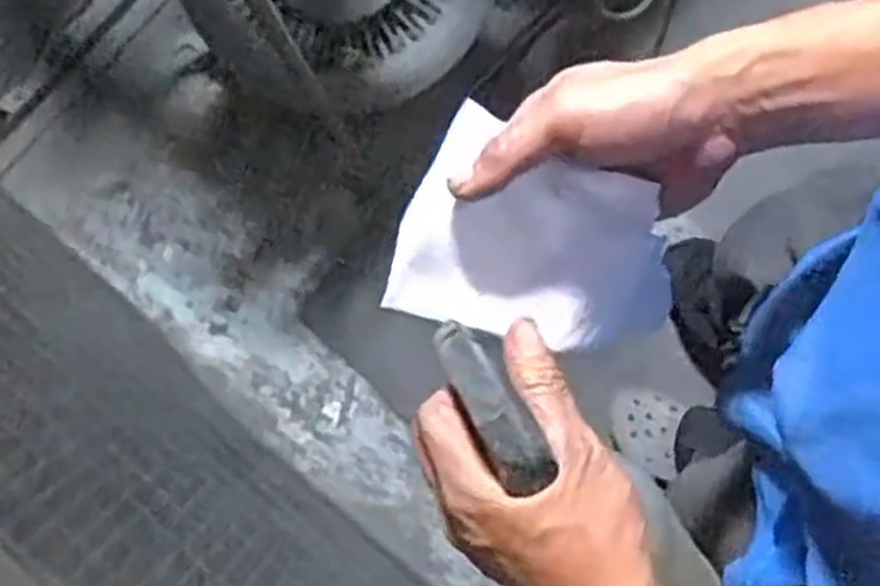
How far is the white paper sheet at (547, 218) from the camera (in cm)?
48.5
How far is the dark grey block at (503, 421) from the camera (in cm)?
43.0
